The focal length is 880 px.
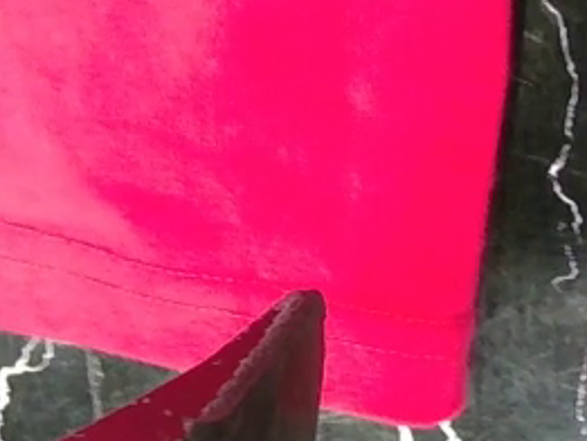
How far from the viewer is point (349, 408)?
178mm

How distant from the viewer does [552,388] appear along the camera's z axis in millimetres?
176

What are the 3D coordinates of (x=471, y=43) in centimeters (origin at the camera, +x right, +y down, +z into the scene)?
(3.0, -3.0, 14.8)

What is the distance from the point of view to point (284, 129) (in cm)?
16.3

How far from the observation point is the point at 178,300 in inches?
7.21

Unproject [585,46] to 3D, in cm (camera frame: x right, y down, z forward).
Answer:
(5.2, -3.1, 15.1)

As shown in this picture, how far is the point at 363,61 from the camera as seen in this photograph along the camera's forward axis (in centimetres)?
15.4

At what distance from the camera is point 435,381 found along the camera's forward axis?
172mm

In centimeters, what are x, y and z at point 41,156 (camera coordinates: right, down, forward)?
(-4.7, -1.2, 17.9)

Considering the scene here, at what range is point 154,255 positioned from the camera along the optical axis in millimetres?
181

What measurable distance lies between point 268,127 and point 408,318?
0.04 metres

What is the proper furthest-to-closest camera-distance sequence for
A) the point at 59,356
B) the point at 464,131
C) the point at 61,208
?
1. the point at 59,356
2. the point at 61,208
3. the point at 464,131

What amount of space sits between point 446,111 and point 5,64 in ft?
0.28

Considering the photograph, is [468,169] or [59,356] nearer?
[468,169]

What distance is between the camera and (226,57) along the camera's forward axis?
162 millimetres

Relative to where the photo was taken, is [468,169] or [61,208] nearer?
[468,169]

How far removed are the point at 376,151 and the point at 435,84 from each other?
0.054 ft

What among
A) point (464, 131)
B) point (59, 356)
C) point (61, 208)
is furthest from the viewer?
point (59, 356)

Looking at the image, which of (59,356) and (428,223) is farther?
(59,356)

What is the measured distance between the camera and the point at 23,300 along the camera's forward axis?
7.67 inches

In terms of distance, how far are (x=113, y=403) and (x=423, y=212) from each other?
0.10m

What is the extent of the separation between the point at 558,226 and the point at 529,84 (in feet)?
0.09
